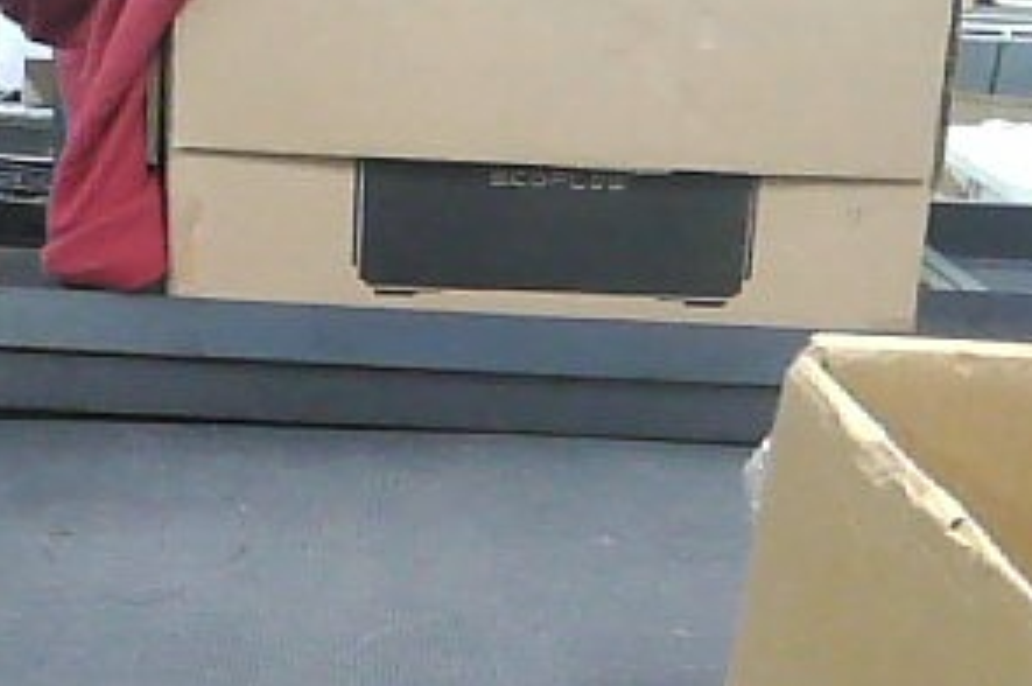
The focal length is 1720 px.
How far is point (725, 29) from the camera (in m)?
1.023
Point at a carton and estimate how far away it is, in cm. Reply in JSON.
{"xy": [435, 120], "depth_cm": 102.2}
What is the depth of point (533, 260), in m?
1.059
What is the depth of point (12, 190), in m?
1.471
